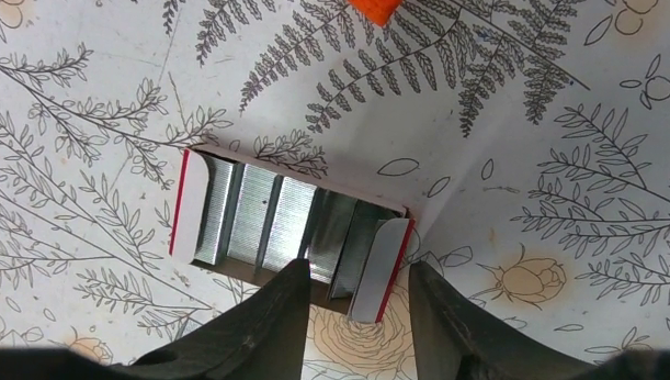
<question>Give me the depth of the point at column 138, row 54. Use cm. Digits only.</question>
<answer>14.8</answer>
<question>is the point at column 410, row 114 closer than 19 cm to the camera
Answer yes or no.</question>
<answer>Yes</answer>
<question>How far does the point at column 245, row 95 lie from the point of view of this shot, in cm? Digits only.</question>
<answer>14.5</answer>
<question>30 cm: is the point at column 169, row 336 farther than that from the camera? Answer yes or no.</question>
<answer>No</answer>
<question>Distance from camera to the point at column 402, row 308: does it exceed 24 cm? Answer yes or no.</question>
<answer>No</answer>
